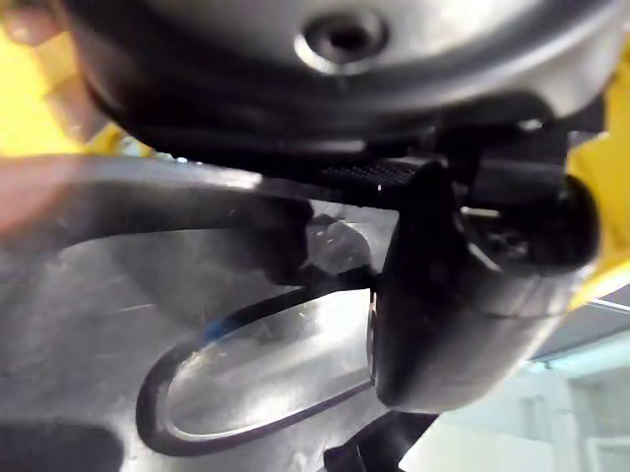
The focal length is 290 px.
Distance of the spot at (x=83, y=202) relative to the spot at (x=226, y=444) (centimeters)? No need to be exact. Answer in JSON.

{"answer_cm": 10}

Tell me how far into the scene the spot at (x=226, y=444) sits, measured from the camera. Measure in centimeters. No need to be exact. Answer in JSON.

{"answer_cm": 11}

the depth at the spot at (x=83, y=202) (centimeters)? No need to be exact. Answer in JSON.

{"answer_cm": 5}

Find the real distance, not the image one, between the spot at (x=65, y=392) and the spot at (x=47, y=177). Measure in centimeters. No need to be exact. Answer in JSON.

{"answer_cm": 5}

Quick one: depth of the spot at (x=254, y=273) (centimeters)? No need to be exact. Answer in JSON.

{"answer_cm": 9}

How far into the scene is the spot at (x=47, y=177), counting from the camera (centimeters)? No need to be exact. Answer in JSON.

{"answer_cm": 5}

Compute the norm of the vector from the spot at (x=494, y=360) to the spot at (x=254, y=273). Measure in centimeters. No need to be exact. Answer in JSON.

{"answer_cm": 6}

